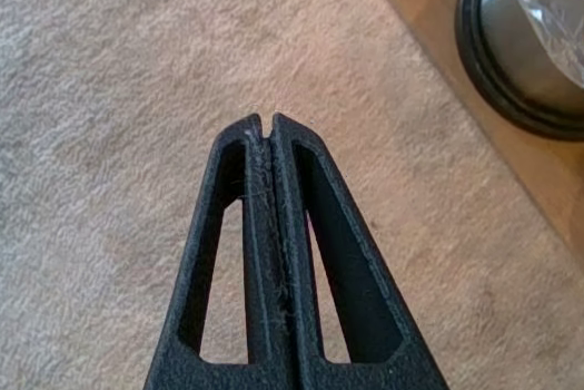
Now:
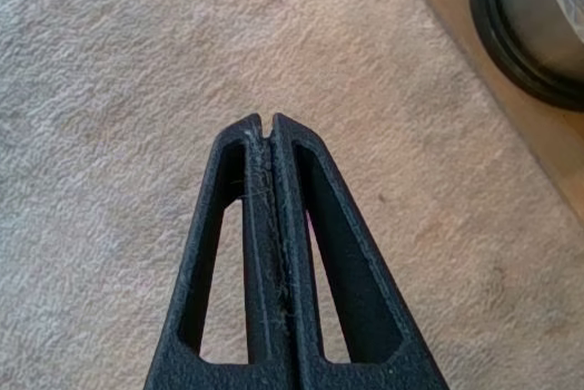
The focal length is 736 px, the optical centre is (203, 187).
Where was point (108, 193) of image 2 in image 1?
[107, 219]
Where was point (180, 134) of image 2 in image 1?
[178, 162]
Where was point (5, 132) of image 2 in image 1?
[7, 160]
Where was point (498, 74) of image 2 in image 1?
[484, 105]
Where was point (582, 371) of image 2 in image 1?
out of view
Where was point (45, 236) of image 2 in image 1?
[45, 262]
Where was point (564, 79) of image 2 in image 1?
[548, 110]
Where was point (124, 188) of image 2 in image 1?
[122, 215]
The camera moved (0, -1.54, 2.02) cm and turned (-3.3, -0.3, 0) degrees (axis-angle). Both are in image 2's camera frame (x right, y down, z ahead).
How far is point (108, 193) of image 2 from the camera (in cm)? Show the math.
Match in image 1: (107, 219)
Lens distortion: small
Corrected for the turn = (107, 219) rotated by (3.3, 0.3, 0) degrees = (111, 177)
Parallax in y = 177 - 193 = -16 px
Pixels from centre = 177 - 187 = -10 px
Depth = (focal length * move down - pixels from centre * move ahead) / parallax = (736 * (-1.54) - (-10) * 2.02) / (-16) = (-1133.44 - (-20.2)) / (-16) = -1113.24 / (-16) = 69.6 cm
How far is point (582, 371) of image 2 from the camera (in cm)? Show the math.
Match in image 1: out of view, so can't triangulate
Depth ≈ 67.7 cm
